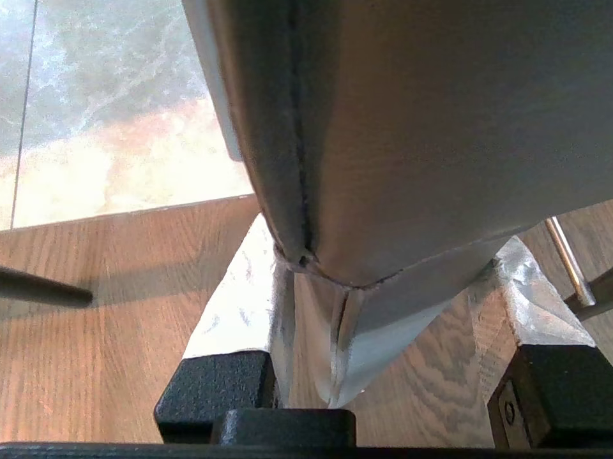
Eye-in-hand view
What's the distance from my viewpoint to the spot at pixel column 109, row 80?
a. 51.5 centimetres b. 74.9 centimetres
b. 74.9 centimetres
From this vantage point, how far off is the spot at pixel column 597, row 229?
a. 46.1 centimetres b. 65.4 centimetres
b. 65.4 centimetres
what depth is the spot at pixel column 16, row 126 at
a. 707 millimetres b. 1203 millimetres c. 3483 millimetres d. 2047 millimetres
a. 707 millimetres
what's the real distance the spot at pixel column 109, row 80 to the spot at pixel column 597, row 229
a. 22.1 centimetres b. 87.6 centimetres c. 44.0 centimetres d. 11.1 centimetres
b. 87.6 centimetres
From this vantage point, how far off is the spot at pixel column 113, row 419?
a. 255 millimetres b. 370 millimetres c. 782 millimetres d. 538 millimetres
d. 538 millimetres
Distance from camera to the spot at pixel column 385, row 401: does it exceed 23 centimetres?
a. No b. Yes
b. Yes
